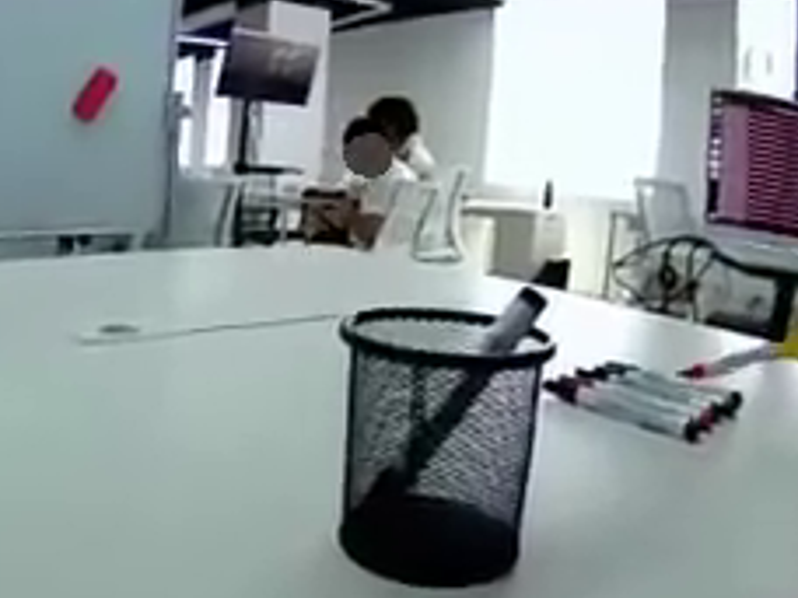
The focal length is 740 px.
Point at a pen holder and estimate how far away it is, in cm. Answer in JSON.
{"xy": [446, 407], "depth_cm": 27.5}
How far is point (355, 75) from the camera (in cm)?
673.9
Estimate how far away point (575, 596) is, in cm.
29.2
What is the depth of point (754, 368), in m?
0.70
